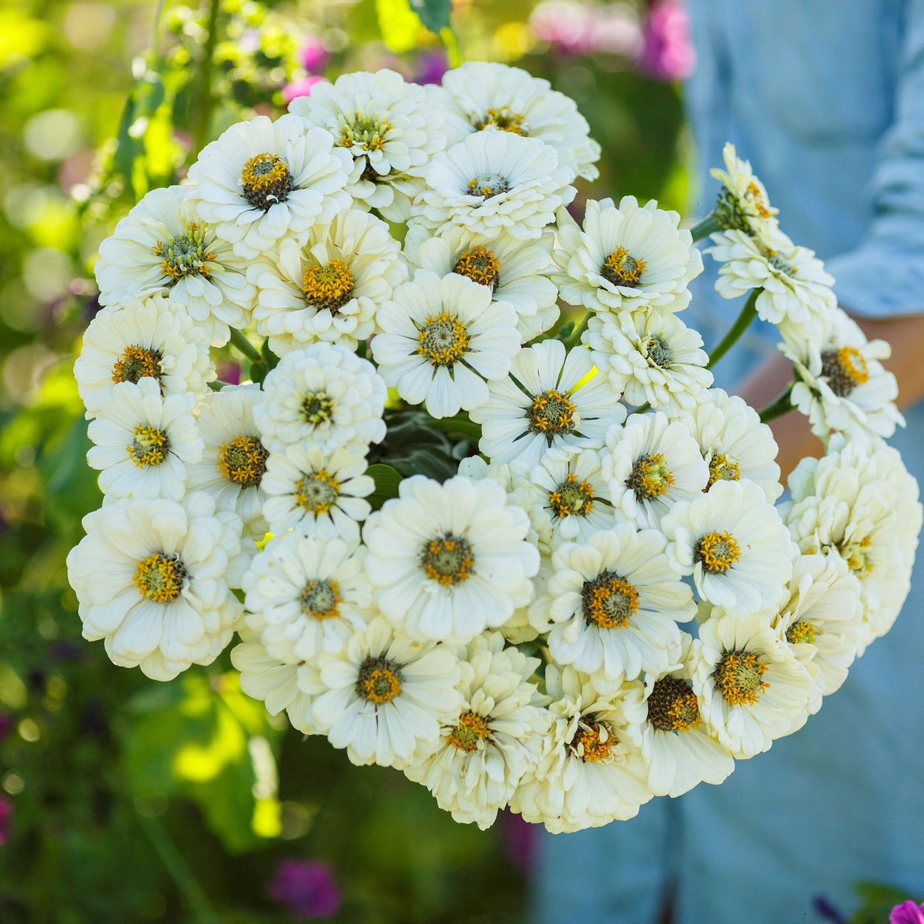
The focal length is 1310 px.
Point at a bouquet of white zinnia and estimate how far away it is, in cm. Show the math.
Position in the image: (481, 457)
Edge pixels: (100, 276), (882, 632)
Size in the image = √((882 - 100)² + (632 - 276)²) = 859 px
True size ≈ 36.1 cm
Distance = focal length × true size / size in the image = 1310 × 36.1 / 859 = 55.1 cm
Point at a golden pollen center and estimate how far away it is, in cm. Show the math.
Position in the image: (609, 600)
Edge pixels: (584, 612), (637, 589)
Size in the image = √((637 - 584)² + (612 - 589)²) = 58 px
True size ≈ 2.4 cm
Distance = focal length × true size / size in the image = 1310 × 2.4 / 58 = 54.2 cm
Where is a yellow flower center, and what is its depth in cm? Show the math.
Position in the image: (740, 677)
Edge pixels: (735, 649), (747, 705)
Size in the image = √((747 - 735)² + (705 - 649)²) = 57 px
True size ≈ 2.4 cm
Distance = focal length × true size / size in the image = 1310 × 2.4 / 57 = 55.2 cm
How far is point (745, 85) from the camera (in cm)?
97.8
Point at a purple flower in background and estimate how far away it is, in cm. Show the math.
Position in the image: (307, 888)
Edge pixels: (276, 872), (339, 905)
Size in the image = √((339 - 276)² + (905 - 872)²) = 71 px
True size ≈ 6.3 cm
Distance = focal length × true size / size in the image = 1310 × 6.3 / 71 = 116.2 cm
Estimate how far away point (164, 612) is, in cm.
54.4
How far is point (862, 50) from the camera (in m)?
0.890
